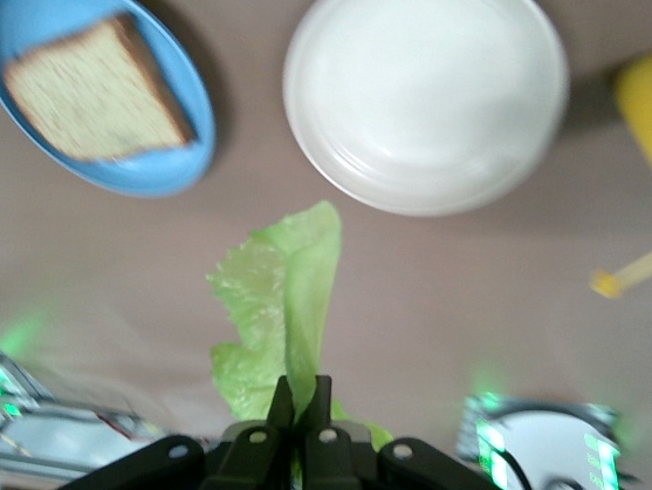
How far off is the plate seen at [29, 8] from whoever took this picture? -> approx. 14.1 inches
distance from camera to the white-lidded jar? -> not found
